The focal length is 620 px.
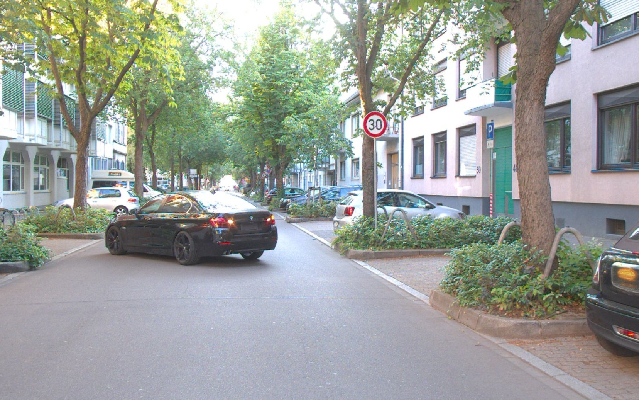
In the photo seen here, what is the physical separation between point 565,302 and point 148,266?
8.05m

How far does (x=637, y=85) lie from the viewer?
48.0ft

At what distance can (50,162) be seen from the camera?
37.5m

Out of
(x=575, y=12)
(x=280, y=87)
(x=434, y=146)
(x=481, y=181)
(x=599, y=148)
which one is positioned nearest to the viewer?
(x=575, y=12)

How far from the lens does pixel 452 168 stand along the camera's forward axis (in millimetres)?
26486

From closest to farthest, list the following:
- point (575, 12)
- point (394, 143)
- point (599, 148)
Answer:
1. point (575, 12)
2. point (599, 148)
3. point (394, 143)

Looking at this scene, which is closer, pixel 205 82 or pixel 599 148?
pixel 599 148

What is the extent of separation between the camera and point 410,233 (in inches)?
581

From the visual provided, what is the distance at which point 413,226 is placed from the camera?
14933 mm

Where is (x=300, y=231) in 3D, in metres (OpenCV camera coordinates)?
(-0.68, 1.09, 22.62)

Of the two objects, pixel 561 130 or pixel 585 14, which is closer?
pixel 585 14

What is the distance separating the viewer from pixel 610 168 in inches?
616

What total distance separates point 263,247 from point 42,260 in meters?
4.39

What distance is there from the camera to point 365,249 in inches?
558

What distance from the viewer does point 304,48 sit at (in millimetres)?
19981

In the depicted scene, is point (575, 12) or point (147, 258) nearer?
point (575, 12)

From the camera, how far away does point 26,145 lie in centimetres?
3122

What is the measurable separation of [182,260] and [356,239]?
4.32 meters

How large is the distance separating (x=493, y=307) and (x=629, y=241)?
6.16ft

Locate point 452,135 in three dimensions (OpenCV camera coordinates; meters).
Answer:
(5.63, -2.63, 26.46)

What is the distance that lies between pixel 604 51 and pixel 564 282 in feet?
35.2

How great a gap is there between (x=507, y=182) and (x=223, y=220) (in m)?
13.1

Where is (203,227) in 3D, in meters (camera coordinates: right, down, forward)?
(-2.22, 0.49, 11.96)
